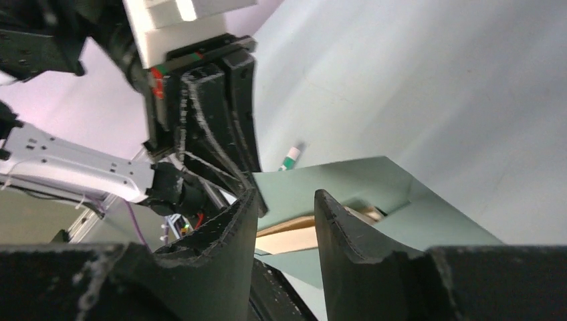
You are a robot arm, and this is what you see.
Prompt: What is the separation between the fingertips and the letter seen at [294, 234]?
Response: 8.5 cm

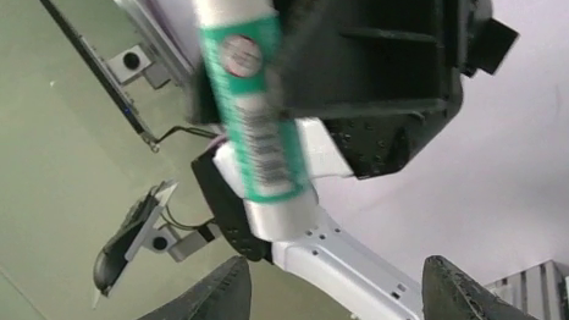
Prompt: What is the separation between the fingertips and the green label seen at [252, 94]?
Response: 5.3 cm

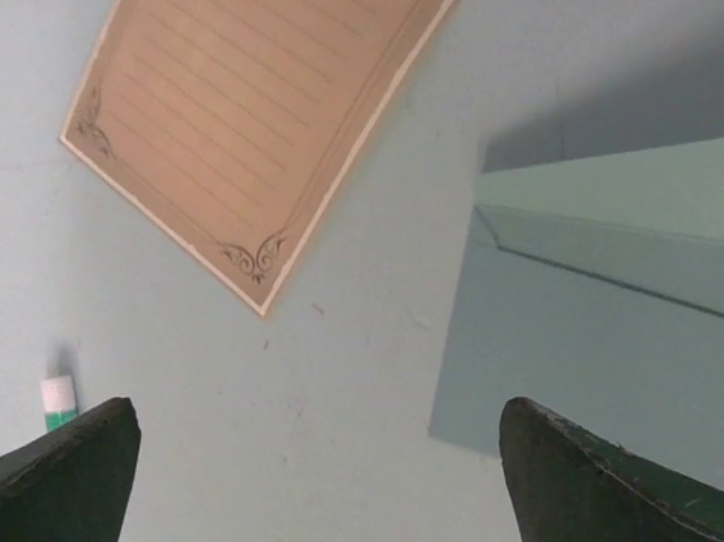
Prompt: What is the separation between the fingertips and the green cap seen at [59, 403]?
Response: 30.7 cm

